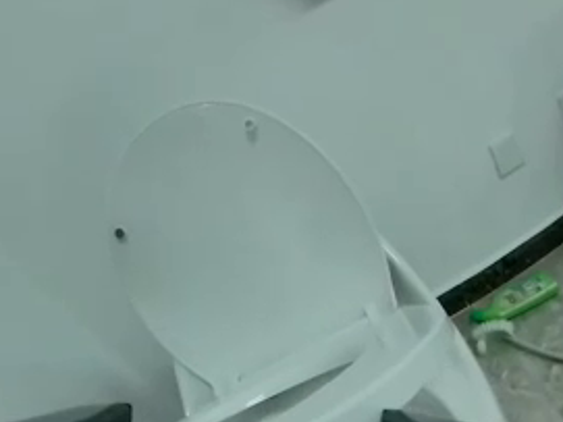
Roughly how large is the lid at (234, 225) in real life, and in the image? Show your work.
Physical span ≈ 38.6 cm
Edges: (179, 108), (294, 353)
Span in the image = √((294 − 179)² + (353 − 108)²) = 271 px
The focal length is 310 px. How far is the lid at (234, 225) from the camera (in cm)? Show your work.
Distance from the camera = focal length × physical span ÷ span in the image = 310 × 38.6 ÷ 271 = 44.2 cm
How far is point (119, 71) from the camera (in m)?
0.60
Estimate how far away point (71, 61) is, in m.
0.59
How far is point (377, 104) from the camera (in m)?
0.62
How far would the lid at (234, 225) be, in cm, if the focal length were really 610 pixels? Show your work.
Distance from the camera = focal length × physical span ÷ span in the image = 610 × 38.6 ÷ 271 = 86.9 cm
